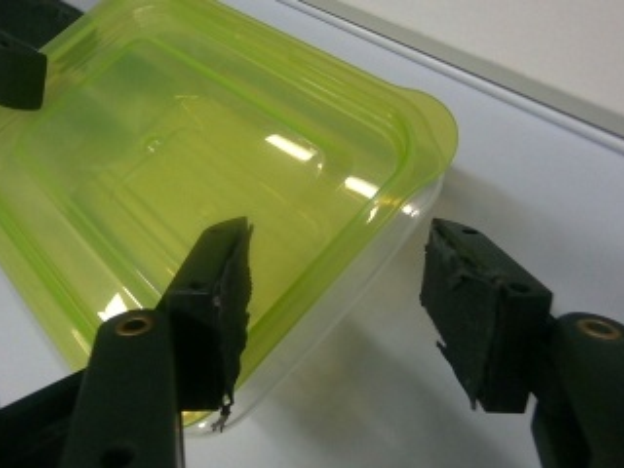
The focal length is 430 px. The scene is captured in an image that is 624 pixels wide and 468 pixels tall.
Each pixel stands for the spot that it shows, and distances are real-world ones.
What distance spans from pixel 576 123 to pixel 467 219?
0.05 m

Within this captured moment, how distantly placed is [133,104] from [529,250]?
186mm

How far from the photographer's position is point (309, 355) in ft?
0.46

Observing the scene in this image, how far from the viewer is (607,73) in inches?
5.98

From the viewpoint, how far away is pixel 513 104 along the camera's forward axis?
0.17 metres

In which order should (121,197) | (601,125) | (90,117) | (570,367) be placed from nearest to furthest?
(570,367), (601,125), (121,197), (90,117)

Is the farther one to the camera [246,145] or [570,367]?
[246,145]

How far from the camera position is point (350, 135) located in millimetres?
177

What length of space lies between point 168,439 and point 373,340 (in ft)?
0.33

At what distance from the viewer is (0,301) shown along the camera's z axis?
0.17 metres

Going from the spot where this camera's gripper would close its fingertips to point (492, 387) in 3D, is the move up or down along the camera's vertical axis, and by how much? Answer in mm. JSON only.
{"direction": "down", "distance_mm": 21}

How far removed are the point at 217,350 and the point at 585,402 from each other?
0.179 ft

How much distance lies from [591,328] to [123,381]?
0.07 m

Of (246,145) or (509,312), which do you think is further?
(246,145)

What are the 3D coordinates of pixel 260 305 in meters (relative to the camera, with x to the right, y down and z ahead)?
(-0.018, 0.025, 0.150)

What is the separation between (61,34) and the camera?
0.592 feet

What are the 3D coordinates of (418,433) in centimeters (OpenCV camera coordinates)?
(3.1, 5.9, 12.5)

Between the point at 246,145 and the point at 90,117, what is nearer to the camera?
the point at 246,145

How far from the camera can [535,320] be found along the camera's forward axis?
0.07 metres

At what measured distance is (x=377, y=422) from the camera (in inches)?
5.06

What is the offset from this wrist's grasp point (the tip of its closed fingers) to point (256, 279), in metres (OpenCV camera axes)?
(-0.025, 0.010, 0.043)

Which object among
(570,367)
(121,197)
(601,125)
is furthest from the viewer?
(121,197)

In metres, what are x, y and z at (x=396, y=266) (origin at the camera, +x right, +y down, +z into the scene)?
(0.029, 0.011, 0.149)

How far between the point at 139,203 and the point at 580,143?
0.18 meters

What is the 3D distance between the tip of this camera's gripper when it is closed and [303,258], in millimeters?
44

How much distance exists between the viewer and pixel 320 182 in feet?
0.56

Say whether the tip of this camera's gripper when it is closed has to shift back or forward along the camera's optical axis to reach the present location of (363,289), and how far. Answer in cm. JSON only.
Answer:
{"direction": "forward", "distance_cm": 3.3}
